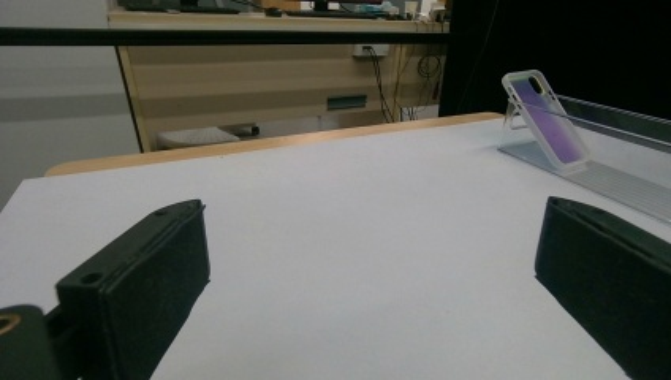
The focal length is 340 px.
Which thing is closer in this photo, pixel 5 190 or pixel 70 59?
pixel 70 59

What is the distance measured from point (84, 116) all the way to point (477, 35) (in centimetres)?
144.2

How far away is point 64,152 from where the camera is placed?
119.9 centimetres

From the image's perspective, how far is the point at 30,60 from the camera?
1.053 meters

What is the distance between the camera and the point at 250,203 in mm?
333

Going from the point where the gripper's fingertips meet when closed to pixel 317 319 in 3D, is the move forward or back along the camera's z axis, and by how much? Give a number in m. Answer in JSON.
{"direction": "forward", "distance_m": 0.100}

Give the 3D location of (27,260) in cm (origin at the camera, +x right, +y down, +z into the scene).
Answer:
(-22.5, 5.1, 24.9)

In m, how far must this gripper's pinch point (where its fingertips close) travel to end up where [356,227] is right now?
0.194

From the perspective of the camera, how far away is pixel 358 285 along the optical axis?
9.49 inches

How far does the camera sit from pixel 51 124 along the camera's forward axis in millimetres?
1143

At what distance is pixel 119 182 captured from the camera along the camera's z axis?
0.357m

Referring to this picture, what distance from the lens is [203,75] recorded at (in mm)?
1319

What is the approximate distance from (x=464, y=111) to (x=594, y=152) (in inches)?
40.90

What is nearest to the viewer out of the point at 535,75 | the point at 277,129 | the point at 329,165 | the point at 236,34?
the point at 329,165

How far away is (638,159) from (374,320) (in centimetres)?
40.6

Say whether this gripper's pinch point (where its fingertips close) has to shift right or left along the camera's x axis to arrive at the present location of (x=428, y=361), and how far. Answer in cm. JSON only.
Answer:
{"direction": "right", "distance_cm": 4.2}

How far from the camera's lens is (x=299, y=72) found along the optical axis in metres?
1.479

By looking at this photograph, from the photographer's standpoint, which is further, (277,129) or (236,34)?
(277,129)

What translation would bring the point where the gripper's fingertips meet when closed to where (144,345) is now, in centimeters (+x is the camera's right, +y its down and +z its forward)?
(-4.6, 2.2, -4.9)

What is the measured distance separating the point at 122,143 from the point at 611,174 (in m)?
1.431

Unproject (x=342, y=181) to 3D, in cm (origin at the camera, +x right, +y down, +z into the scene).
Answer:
(0.7, -1.0, 38.4)

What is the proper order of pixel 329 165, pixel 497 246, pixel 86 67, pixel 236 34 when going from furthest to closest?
1. pixel 86 67
2. pixel 236 34
3. pixel 329 165
4. pixel 497 246

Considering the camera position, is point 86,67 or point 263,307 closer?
point 263,307

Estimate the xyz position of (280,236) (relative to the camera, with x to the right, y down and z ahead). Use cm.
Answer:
(-4.6, 3.9, 28.9)

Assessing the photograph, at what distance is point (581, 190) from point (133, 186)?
488 millimetres

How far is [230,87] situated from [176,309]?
1436 mm

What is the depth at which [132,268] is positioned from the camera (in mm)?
61
